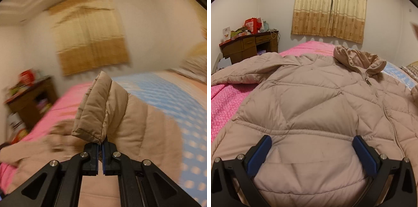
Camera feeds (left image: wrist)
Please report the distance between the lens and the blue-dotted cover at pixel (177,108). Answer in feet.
1.3 feet.

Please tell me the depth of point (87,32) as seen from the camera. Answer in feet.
5.0 feet.

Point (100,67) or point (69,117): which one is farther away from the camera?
Point (100,67).

